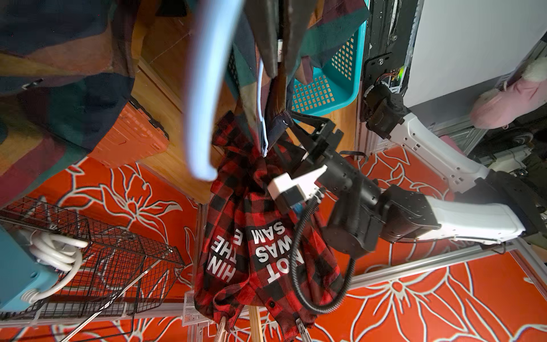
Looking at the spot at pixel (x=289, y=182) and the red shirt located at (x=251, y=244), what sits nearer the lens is the spot at pixel (x=289, y=182).
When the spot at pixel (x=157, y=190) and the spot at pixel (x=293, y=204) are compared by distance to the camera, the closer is the spot at pixel (x=293, y=204).
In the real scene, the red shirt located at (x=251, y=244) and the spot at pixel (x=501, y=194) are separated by 52.4 centimetres, point to point.
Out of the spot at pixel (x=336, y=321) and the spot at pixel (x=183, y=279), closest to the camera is the spot at pixel (x=336, y=321).
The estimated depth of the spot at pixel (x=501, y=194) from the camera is 36.1 centimetres.
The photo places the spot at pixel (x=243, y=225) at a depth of 53.8 centimetres.
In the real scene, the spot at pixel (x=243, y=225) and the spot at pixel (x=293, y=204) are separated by 30.6 centimetres, point to point.
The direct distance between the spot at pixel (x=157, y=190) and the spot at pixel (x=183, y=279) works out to 32.0 centimetres.
